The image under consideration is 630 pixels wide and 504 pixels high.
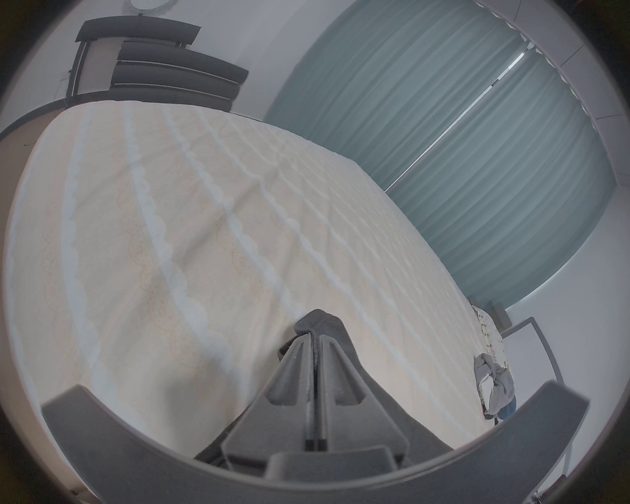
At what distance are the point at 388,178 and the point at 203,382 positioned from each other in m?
1.621

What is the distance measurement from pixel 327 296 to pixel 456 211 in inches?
61.57

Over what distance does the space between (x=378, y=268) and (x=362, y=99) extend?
1649mm

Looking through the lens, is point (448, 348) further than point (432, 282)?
No

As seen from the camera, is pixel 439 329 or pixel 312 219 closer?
pixel 312 219

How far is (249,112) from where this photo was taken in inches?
58.93

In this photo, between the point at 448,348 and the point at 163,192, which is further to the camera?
the point at 448,348

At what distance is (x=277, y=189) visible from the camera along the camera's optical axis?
0.259 meters

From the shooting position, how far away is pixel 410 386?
0.176 meters

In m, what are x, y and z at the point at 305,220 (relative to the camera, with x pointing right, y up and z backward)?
(-0.013, 0.048, -0.254)

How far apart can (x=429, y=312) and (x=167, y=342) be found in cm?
46.7

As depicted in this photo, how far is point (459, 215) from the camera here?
1145 millimetres

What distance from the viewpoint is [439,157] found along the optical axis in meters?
1.062

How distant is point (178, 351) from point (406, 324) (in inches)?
12.01

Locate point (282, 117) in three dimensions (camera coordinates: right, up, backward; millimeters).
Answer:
(-362, 1521, -1593)

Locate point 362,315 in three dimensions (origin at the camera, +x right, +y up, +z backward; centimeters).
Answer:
(6.2, -8.1, -20.7)

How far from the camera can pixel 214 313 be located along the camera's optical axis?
111 mm

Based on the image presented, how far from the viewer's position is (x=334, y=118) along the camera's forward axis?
1.353 metres

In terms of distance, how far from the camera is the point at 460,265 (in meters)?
1.269

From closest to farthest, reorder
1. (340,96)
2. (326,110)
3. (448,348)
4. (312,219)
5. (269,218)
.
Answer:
(269,218) → (312,219) → (448,348) → (340,96) → (326,110)

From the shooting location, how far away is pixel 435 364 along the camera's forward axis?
0.244m

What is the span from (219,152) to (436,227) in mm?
1607

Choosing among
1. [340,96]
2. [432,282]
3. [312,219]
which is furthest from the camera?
[340,96]
